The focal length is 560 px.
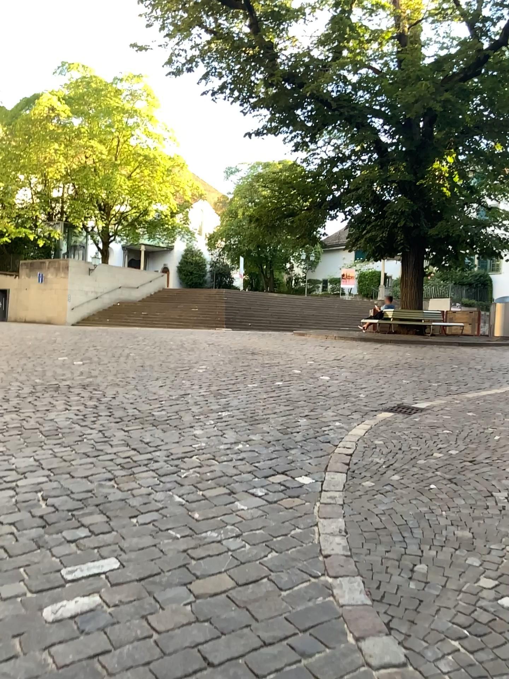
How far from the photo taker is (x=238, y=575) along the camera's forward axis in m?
2.70

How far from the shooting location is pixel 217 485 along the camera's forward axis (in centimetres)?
388

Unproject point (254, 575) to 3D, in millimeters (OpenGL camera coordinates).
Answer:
(5, -1170, -2707)

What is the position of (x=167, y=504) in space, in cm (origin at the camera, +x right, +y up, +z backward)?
(-54, -107, -349)

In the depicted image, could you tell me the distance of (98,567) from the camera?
2662 millimetres

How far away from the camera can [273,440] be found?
4961 millimetres

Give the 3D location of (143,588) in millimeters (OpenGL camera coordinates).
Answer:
(-493, -1147, -2516)

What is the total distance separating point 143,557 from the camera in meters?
2.81

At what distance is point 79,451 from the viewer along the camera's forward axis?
4402mm

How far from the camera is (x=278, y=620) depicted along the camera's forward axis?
236 centimetres

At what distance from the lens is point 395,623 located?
2400 millimetres

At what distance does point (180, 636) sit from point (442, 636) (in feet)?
3.48

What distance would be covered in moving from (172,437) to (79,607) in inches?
101

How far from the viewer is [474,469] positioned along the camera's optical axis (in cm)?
417
